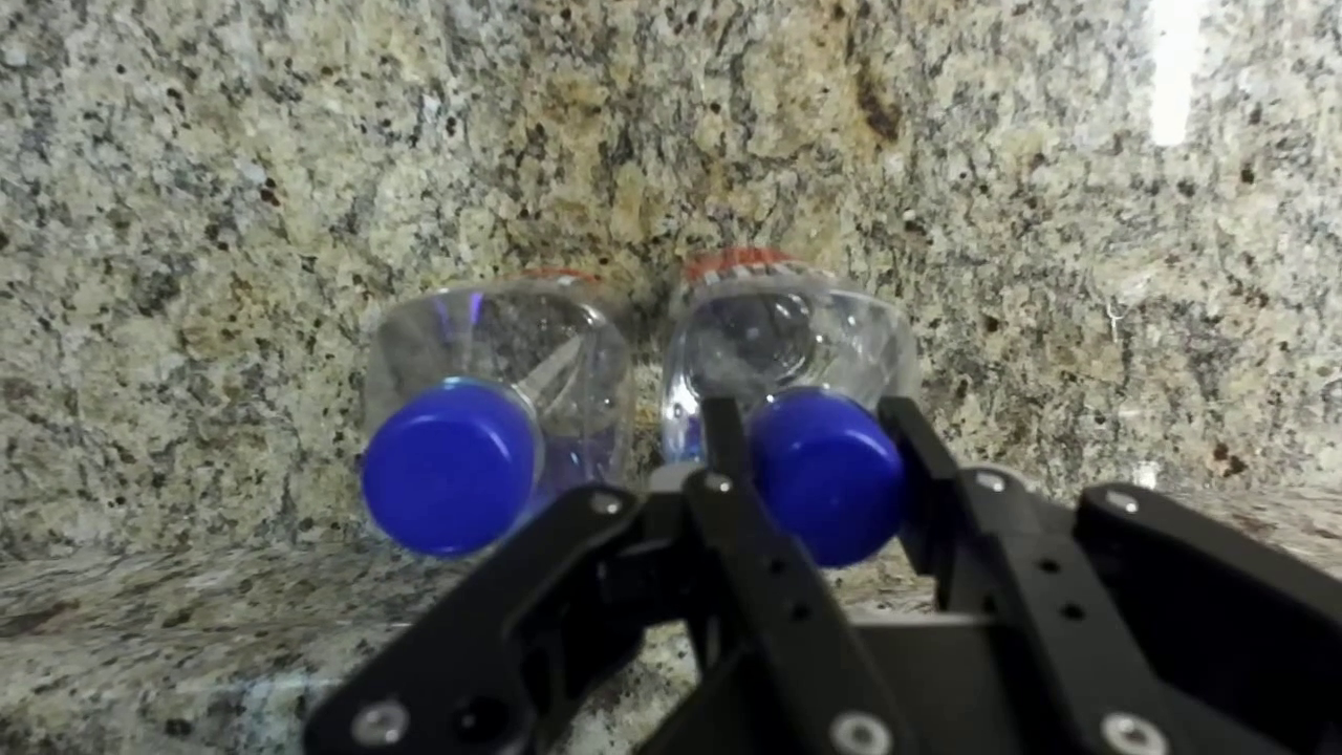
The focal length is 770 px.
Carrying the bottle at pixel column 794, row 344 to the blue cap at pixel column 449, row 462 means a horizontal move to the left in the frame.
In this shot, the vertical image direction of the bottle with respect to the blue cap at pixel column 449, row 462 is up.
